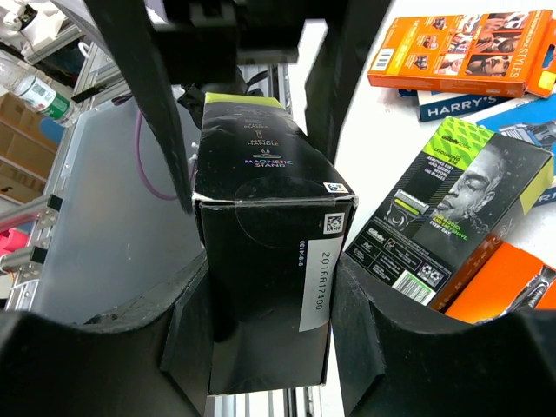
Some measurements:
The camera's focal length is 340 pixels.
Which is the closer of the two, the surface at [308, 206] or the surface at [389, 41]? -> The surface at [308, 206].
Give me the difference in range between the surface at [34, 20] and the surface at [71, 287], the first being farther. -> ~17.7 in.
Check which of the surface at [45, 113] and the surface at [324, 135] is farther from the camera. -> The surface at [45, 113].
is the camera less than 3.1 in away from the surface at [255, 105] -> Nope.
